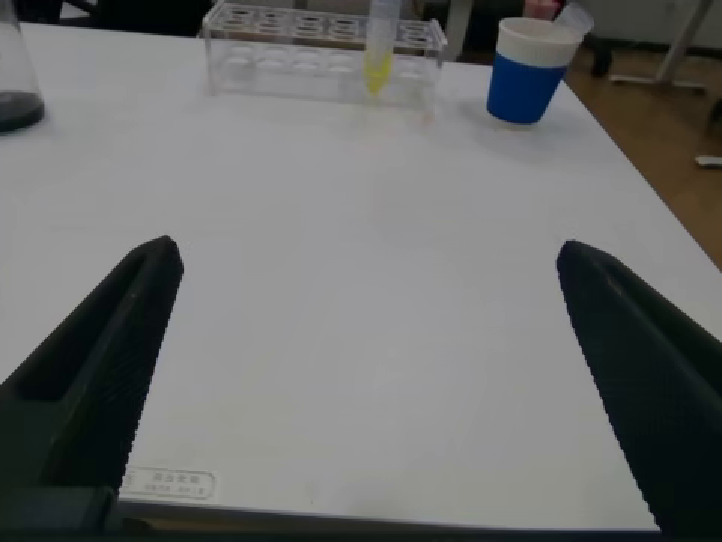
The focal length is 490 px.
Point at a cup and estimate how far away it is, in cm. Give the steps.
Pixel: (539, 44)
Opposite edges: (494, 66), (561, 77)
Size in pixels = sqrt((561 - 494)**2 + (77 - 66)**2) = 68 px
True size ~ 6.3 cm
Distance = focal length * true size / size in pixels = 490 * 6.3 / 68 = 45.4 cm
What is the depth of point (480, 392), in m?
0.263
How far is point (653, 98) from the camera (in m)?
2.571
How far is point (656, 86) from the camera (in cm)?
270.4
